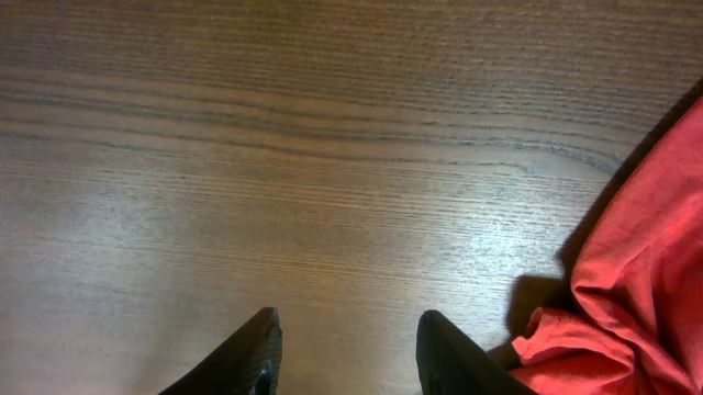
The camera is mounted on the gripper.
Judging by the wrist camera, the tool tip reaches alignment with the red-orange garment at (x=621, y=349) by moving down.
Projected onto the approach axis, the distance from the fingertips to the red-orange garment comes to 2.7 inches.
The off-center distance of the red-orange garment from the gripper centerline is 5.8 inches right.
